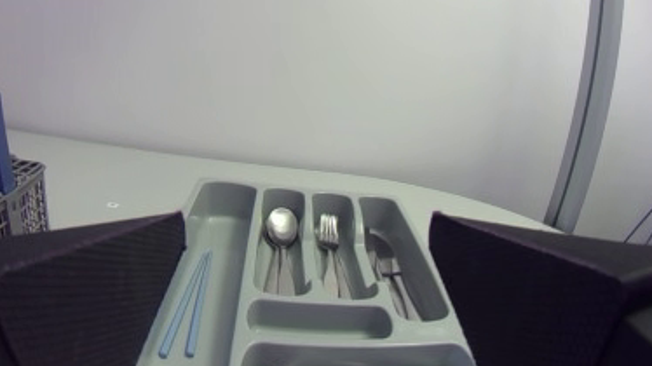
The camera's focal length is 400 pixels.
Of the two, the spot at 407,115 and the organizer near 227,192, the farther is the spot at 407,115.
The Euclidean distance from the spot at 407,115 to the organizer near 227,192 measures 44 cm.
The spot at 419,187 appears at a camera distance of 80 cm.
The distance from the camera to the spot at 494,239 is 8 cm.
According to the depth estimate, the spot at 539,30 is 77 cm from the camera.
